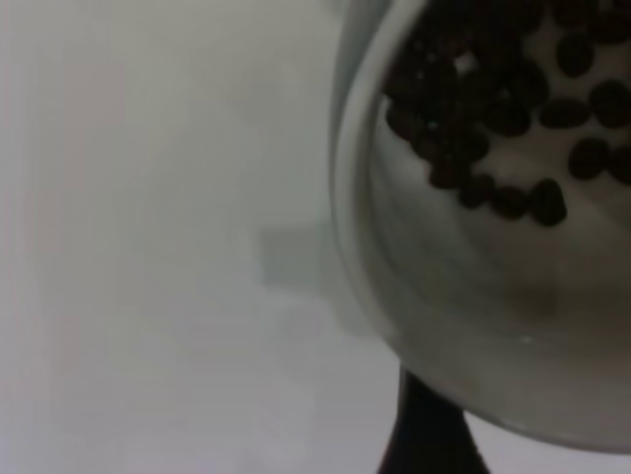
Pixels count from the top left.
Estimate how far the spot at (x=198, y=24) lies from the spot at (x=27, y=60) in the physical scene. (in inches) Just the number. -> 2.0
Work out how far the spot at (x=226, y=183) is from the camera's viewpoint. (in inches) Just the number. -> 6.8
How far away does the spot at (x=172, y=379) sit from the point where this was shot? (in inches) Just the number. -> 8.1
